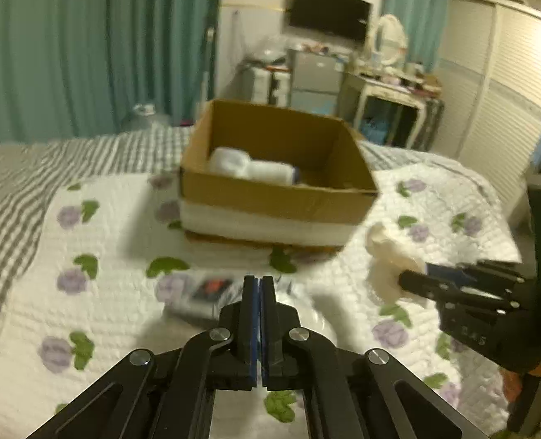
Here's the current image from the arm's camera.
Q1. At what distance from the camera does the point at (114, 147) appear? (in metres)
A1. 0.444 m from the camera.

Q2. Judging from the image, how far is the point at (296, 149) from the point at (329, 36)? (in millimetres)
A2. Roughly 2030 mm in a straight line.

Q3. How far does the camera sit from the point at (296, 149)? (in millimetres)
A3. About 397 mm.

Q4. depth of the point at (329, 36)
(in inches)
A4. It's roughly 68.4 in from the lens.

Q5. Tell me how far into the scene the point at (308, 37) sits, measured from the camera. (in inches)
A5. Its depth is about 67.8 in.

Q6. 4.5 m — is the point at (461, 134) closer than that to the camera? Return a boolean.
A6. True

